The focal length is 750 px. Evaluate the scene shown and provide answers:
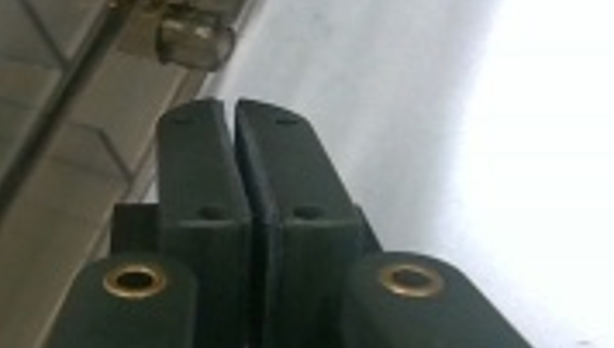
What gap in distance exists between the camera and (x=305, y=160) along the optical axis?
0.086 m

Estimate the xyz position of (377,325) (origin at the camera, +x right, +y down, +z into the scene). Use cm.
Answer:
(0.6, 1.3, 6.3)

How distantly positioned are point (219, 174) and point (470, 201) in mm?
59

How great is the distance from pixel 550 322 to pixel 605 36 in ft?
0.179

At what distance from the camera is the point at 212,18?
127 millimetres

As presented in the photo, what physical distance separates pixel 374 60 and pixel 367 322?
0.289 feet

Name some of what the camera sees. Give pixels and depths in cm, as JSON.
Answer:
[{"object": "lowest knob", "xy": [194, 36], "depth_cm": 12.6}]

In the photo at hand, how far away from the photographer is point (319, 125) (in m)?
0.140

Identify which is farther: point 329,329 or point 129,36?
point 129,36

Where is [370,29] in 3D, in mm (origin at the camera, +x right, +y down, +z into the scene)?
(12, -28, 149)

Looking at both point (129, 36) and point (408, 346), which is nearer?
point (408, 346)

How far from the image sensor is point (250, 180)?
0.084m

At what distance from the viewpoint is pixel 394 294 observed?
0.220 feet

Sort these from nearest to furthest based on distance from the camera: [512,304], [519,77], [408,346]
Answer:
[408,346], [512,304], [519,77]

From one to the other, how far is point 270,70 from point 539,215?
0.181 feet

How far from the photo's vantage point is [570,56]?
142mm

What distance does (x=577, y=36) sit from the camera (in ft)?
0.471

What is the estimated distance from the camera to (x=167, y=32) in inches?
4.99
